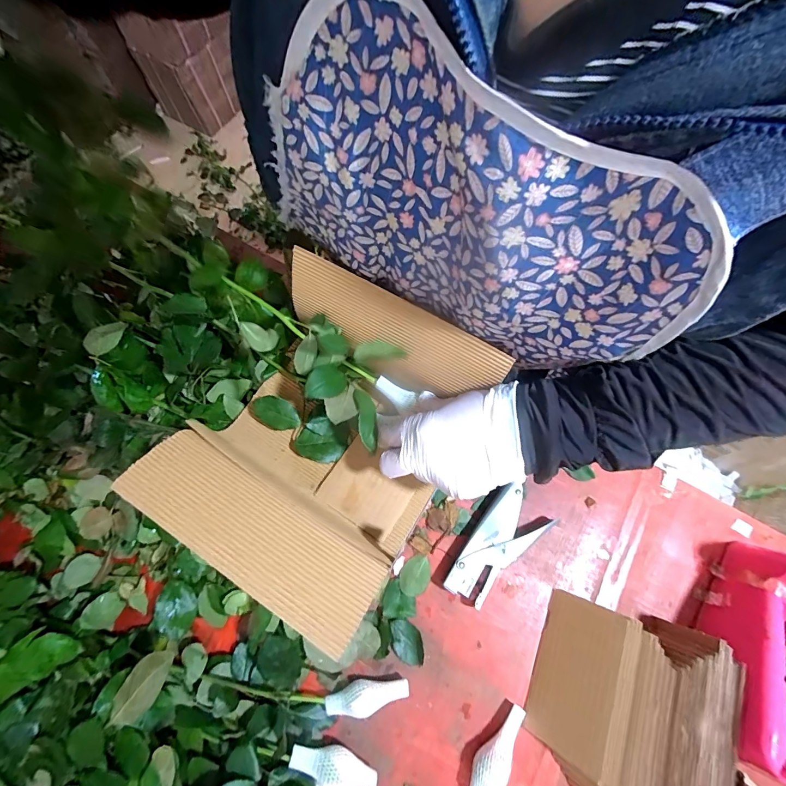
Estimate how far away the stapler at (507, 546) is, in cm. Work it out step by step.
Endpoints: (523, 497), (443, 587)
Actual size ≈ 14.3 cm
Apparent size = √((523 - 443)² + (587 - 497)²) = 120 px
Focal length ≈ 380 px
Depth = focal length × actual size / apparent size = 380 × 14.3 / 120 = 45.3 cm
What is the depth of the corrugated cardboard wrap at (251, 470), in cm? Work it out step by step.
Endpoints: (389, 293), (222, 576)
Actual size ≈ 29.8 cm
Apparent size = √((389 - 222)² + (576 - 293)²) = 329 px
Depth = focal length × actual size / apparent size = 380 × 29.8 / 329 = 34.4 cm
